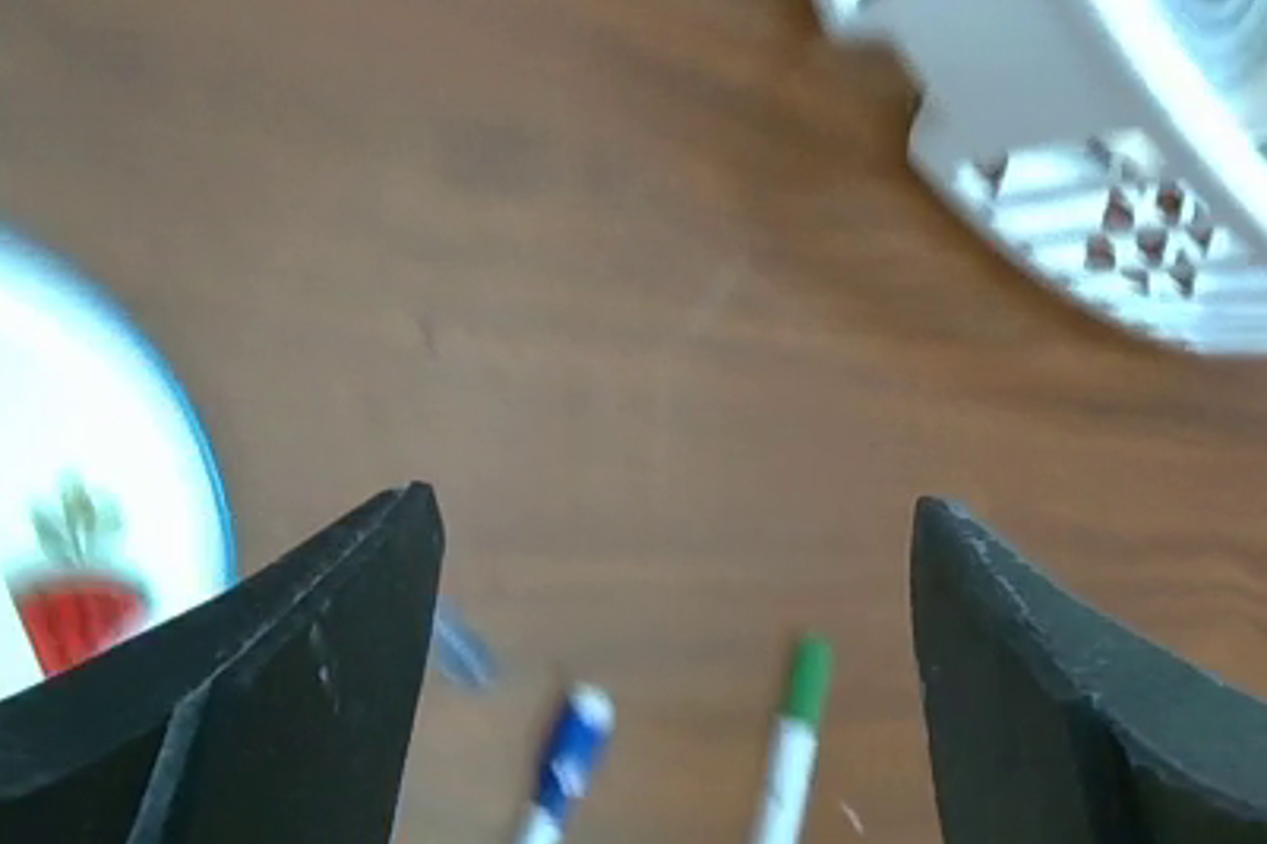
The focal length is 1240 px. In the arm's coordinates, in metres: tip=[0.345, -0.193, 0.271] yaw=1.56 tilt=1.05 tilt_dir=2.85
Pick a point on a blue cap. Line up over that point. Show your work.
Blue cap: at (573, 750)
Going straight down, the gripper lands at: (330, 517)
Offset right in the image ≈ 0.079 m
Offset up in the image ≈ -0.075 m
Image right, in the arm's axes = (cos(yaw), sin(yaw)) = (cos(1.56), sin(1.56)) = (0.011, 1.000)
Image up, in the arm's axes = (-sin(yaw), cos(yaw)) = (-1.000, 0.011)
Move = offset right · image right + offset up · image up = 0.079 · (0.011, 1.000) + (-0.075) · (-1.000, 0.011) = (0.076, 0.078) m
New position = tip + move = (0.345, -0.193) + (0.076, 0.078) = (0.421, -0.115) m
Length of the move = √(0.076² + 0.078²) = 0.109 m
Already lined up (within 0.02 m)? 0.109 ≥ 0.02, so no
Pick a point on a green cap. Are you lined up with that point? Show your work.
Green cap: at (813, 655)
Going straight down, the gripper lands at: (330, 517)
Offset right in the image ≈ 0.171 m
Offset up in the image ≈ -0.050 m
Image right, in the arm's axes = (cos(yaw), sin(yaw)) = (cos(1.56), sin(1.56)) = (0.011, 1.000)
Image up, in the arm's axes = (-sin(yaw), cos(yaw)) = (-1.000, 0.011)
Move = offset right · image right + offset up · image up = 0.171 · (0.011, 1.000) + (-0.050) · (-1.000, 0.011) = (0.052, 0.170) m
New position = tip + move = (0.345, -0.193) + (0.052, 0.170) = (0.397, -0.023) m
Length of the move = √(0.052² + 0.170²) = 0.178 m
Lined up (within 0.02 m)? 0.178 ≥ 0.02, so no
